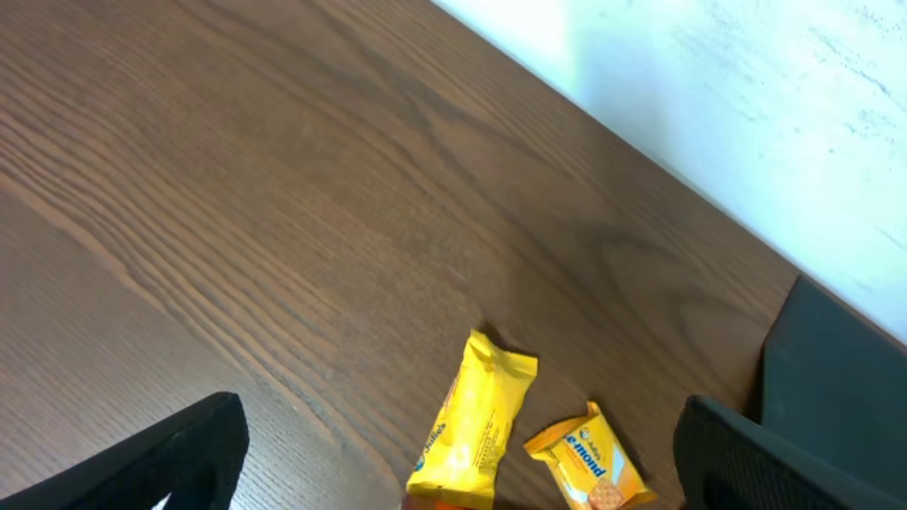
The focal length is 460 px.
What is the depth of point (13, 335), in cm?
31.7
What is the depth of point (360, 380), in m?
0.341
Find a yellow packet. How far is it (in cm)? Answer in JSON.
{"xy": [451, 479], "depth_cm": 31.0}
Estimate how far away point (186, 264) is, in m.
0.344
